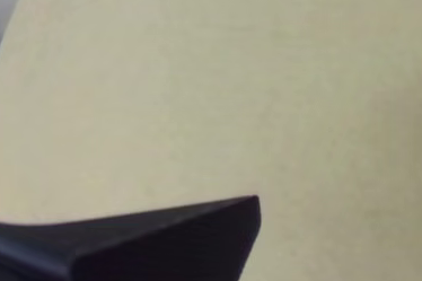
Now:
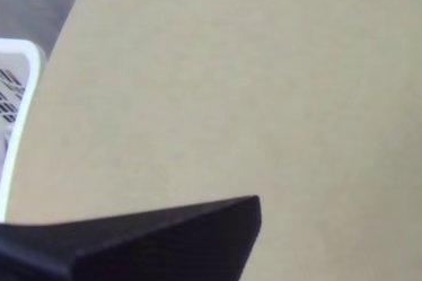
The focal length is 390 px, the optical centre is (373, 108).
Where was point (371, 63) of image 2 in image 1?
[231, 100]
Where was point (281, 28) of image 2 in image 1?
[154, 76]
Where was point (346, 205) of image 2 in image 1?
hidden
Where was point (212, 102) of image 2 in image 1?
[101, 151]
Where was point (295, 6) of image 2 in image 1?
[165, 53]
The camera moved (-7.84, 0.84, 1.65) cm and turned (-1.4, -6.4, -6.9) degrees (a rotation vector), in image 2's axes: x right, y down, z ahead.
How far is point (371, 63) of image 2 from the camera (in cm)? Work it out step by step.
Match in image 1: (231, 100)
Lens distortion: too large to triangulate
Depth ≈ 30.1 cm
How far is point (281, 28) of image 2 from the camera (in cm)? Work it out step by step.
Match in image 1: (154, 76)
Lens distortion: too large to triangulate
Depth ≈ 30.7 cm
